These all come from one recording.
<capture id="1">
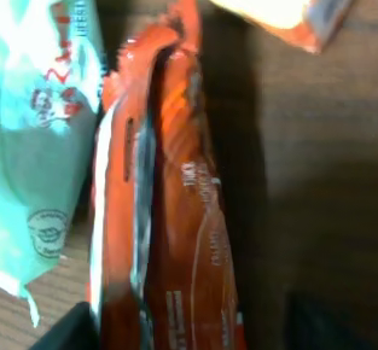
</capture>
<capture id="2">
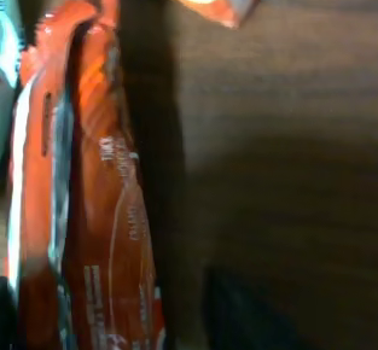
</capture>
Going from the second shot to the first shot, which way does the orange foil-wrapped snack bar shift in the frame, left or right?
Right
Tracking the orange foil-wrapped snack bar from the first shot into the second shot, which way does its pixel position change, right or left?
Left
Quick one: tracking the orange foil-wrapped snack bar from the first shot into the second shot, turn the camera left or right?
Left
